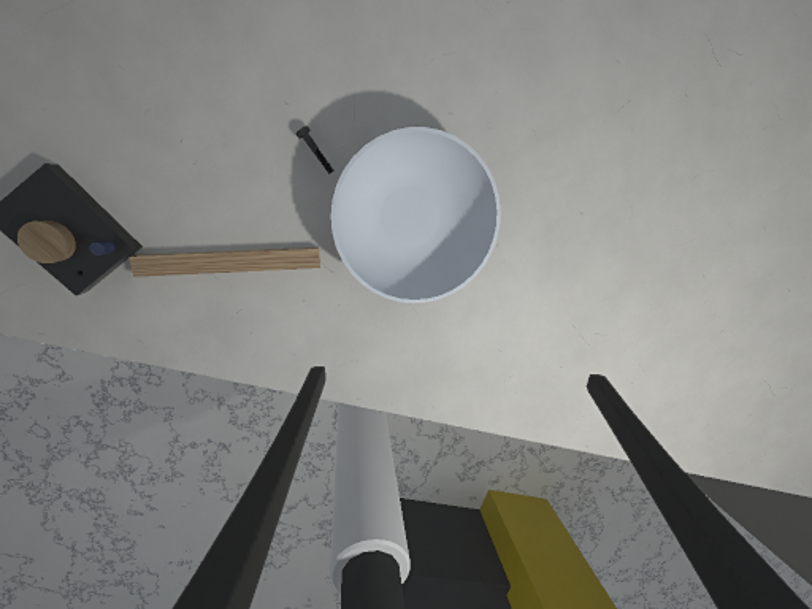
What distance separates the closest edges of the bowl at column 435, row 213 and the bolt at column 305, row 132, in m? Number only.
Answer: 0.021
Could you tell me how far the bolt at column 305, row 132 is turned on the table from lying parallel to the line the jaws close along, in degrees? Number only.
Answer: 54
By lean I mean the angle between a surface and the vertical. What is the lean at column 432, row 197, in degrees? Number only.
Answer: 88
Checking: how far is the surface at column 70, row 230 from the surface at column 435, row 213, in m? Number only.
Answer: 0.281
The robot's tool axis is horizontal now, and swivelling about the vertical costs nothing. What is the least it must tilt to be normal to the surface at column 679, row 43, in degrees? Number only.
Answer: 90
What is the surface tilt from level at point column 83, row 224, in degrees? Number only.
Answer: 0
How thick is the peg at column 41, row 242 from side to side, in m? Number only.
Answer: 0.030
